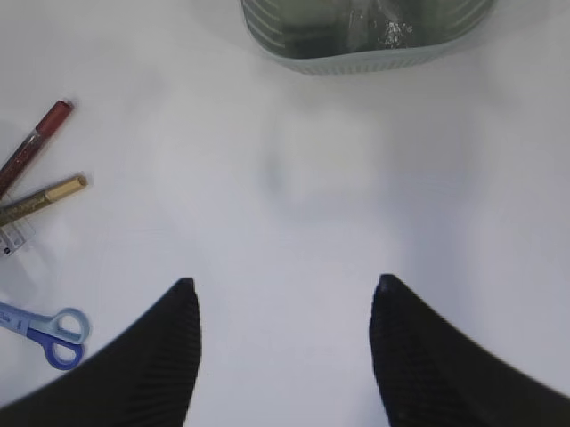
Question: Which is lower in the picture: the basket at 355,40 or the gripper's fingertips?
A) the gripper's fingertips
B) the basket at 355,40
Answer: A) the gripper's fingertips

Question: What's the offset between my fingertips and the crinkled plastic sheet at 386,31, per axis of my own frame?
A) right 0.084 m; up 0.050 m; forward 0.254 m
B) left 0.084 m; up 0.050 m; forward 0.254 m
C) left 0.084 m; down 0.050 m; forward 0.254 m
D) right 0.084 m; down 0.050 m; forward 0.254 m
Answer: A) right 0.084 m; up 0.050 m; forward 0.254 m

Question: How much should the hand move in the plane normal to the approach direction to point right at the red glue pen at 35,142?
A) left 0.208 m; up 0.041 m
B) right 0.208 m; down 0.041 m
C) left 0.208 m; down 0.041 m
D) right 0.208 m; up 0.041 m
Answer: C) left 0.208 m; down 0.041 m

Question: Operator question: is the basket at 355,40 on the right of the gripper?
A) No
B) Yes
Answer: B) Yes

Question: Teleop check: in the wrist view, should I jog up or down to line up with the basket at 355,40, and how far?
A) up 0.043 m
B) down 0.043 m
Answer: A) up 0.043 m

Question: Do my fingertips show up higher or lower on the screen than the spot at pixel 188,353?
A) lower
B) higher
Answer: B) higher

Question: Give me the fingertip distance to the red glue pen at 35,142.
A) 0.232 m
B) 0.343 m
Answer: B) 0.343 m

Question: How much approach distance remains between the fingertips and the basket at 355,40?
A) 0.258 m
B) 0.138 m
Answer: A) 0.258 m

